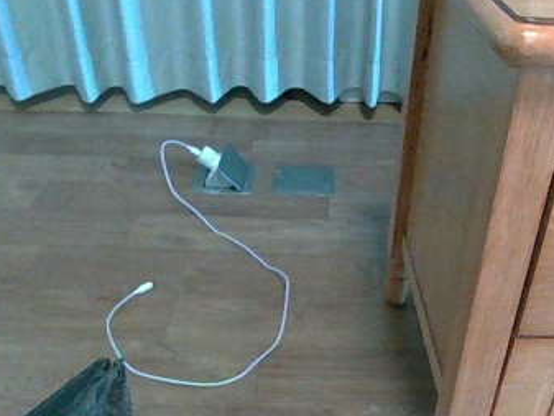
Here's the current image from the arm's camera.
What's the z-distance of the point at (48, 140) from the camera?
Approx. 147 cm.
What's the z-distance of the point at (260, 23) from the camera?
Approx. 151 cm.
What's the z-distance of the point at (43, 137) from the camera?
Approx. 149 cm.
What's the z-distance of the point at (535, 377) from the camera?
Approx. 52 cm.
